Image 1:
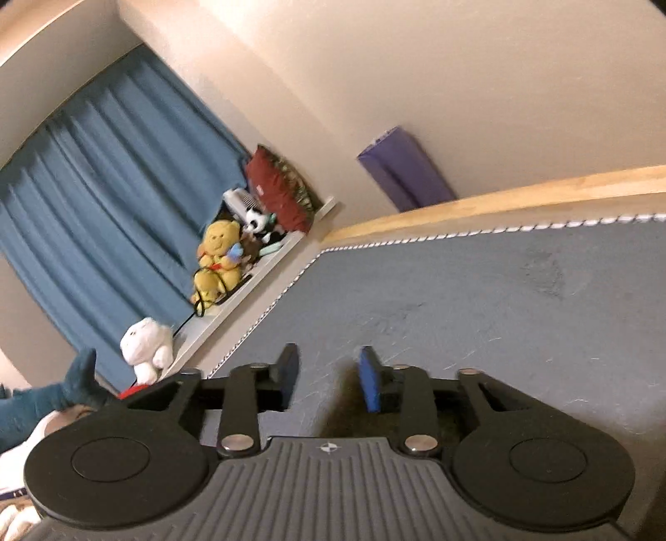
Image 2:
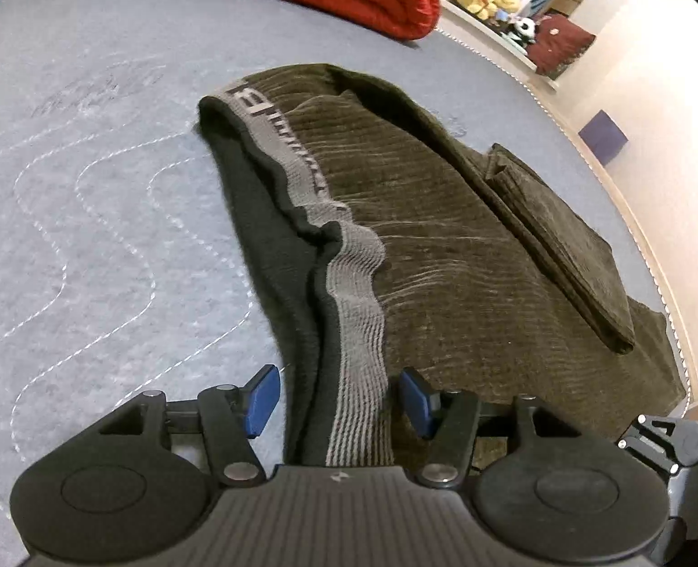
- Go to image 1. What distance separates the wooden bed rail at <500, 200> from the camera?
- 61.6 cm
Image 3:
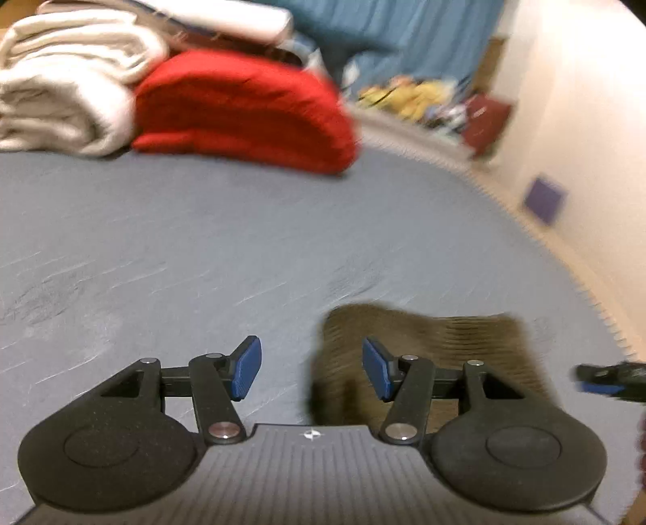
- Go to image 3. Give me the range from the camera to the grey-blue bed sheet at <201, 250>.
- 42.6 cm
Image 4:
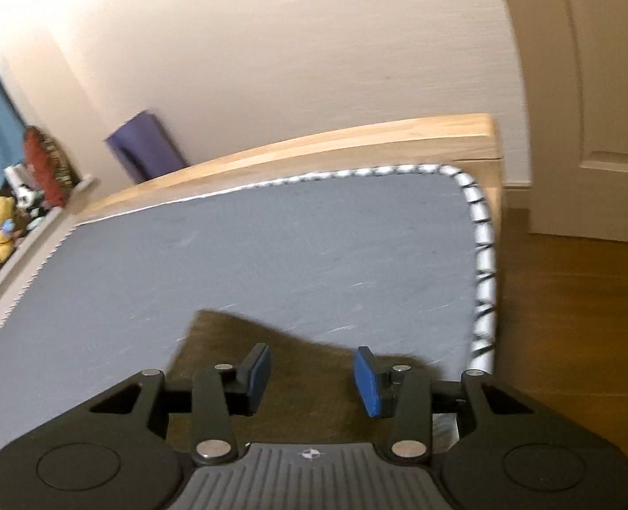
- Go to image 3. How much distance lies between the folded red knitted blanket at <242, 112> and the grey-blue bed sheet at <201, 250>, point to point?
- 41.8 cm
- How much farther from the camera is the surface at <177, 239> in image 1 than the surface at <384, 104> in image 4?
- 92.0 cm
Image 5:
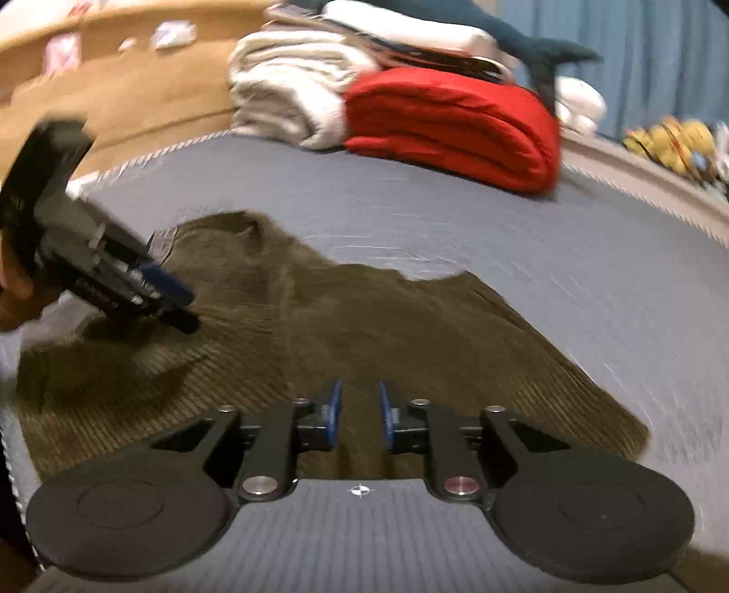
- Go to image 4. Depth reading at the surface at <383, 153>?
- 41.0 cm
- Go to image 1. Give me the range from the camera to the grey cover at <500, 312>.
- 44.8 cm
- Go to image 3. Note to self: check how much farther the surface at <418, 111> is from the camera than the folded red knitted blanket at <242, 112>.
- 83.4 cm
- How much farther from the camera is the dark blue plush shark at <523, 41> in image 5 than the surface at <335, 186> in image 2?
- 45.5 cm
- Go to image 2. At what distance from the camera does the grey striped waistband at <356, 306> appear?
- 15.2 cm
